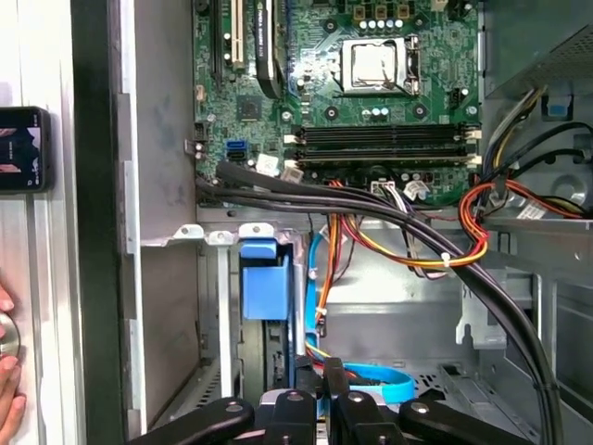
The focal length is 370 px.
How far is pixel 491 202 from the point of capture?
0.304 meters

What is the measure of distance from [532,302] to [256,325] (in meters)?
0.261

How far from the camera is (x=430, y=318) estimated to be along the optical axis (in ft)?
1.085

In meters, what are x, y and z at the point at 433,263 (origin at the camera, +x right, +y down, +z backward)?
(0.086, 0.023, -0.230)

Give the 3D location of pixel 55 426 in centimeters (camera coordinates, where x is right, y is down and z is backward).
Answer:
(-23.9, 19.7, -35.8)

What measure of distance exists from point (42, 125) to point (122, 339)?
0.877ft

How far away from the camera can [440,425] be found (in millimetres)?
98

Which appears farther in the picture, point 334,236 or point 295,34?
point 295,34

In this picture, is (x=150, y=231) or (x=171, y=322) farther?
(x=171, y=322)

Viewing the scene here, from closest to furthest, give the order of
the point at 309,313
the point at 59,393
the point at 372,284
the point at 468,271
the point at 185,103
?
the point at 468,271
the point at 309,313
the point at 185,103
the point at 372,284
the point at 59,393

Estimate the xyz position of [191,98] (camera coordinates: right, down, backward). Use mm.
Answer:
(-93, -113, -321)

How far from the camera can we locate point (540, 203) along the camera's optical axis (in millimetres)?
262

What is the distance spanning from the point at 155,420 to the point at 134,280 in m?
0.105

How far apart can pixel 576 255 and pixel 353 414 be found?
16.9cm

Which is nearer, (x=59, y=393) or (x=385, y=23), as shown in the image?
(x=385, y=23)

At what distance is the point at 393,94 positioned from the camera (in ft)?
1.012

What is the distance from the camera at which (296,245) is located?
0.201m

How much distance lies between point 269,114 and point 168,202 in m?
0.116

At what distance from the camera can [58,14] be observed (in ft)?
1.127

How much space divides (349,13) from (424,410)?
31.2 cm

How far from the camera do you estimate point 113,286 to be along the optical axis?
16.9cm

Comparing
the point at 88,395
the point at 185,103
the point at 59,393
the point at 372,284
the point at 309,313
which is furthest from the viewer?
the point at 59,393

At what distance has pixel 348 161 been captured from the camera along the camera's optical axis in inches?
11.48
